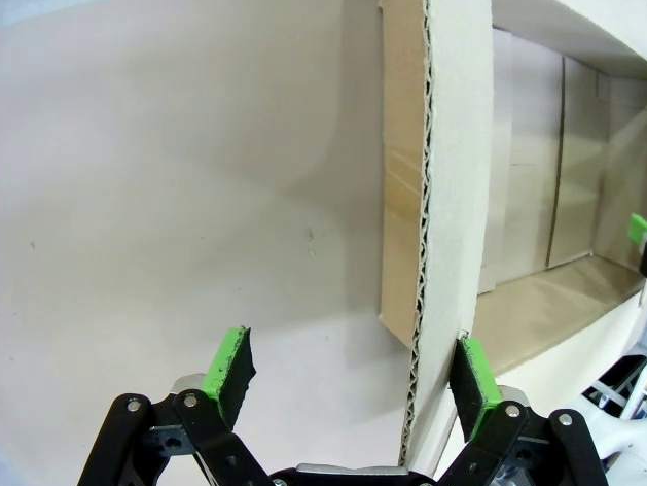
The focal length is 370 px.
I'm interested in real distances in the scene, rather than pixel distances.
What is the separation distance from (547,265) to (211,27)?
403 mm

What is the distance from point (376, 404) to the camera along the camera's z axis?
34.7 centimetres

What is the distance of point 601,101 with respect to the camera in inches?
13.56

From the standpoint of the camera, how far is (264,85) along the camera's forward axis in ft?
0.724

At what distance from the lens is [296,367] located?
296 mm

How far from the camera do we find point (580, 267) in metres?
0.378

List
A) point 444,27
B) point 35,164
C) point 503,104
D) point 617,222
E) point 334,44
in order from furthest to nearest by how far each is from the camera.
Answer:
point 617,222 → point 503,104 → point 334,44 → point 35,164 → point 444,27

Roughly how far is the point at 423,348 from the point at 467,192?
5.8cm

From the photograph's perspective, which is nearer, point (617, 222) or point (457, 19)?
point (457, 19)

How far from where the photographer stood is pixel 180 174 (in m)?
0.218

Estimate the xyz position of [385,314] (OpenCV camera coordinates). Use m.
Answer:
(0.051, 0.059, 0.302)

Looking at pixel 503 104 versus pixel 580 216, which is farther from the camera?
pixel 580 216

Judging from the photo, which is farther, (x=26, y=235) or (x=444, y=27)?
(x=26, y=235)

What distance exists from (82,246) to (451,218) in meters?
0.216

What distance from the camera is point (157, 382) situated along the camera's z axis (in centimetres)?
25.4

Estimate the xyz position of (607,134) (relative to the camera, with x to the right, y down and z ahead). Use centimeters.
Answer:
(36.1, -14.0, 36.3)

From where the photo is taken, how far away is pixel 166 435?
0.292 ft

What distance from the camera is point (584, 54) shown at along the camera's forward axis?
10.50 inches

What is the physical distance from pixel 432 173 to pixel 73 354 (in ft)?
0.865

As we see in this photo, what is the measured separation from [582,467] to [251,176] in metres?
0.227

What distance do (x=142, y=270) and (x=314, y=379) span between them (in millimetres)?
170

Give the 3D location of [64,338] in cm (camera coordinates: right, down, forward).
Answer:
(-18.6, 6.7, 21.6)

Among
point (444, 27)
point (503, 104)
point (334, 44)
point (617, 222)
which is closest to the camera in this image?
point (444, 27)
